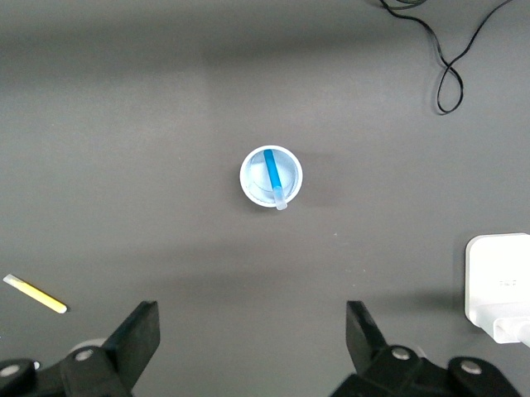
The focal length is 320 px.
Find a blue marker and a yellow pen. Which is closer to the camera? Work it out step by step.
Blue marker: at (278, 194), depth ≈ 47.3 cm
Yellow pen: at (58, 306), depth ≈ 63.2 cm
Comparison: 47.3 < 63.2
Closer to the camera: blue marker
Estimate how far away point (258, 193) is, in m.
0.514
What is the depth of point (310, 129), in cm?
55.0
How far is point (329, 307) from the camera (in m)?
0.601
